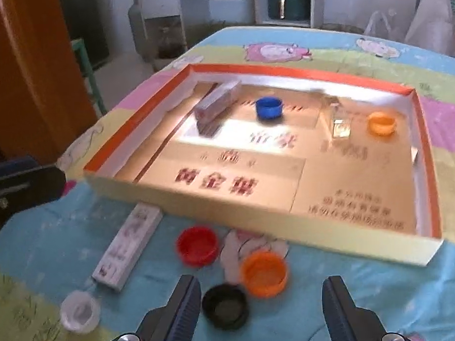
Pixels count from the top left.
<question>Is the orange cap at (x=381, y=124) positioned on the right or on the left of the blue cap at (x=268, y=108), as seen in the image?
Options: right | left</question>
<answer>right</answer>
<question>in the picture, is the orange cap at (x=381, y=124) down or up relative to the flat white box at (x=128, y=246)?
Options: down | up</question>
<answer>up</answer>
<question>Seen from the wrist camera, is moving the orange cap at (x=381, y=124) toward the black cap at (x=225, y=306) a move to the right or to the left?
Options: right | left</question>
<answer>left</answer>
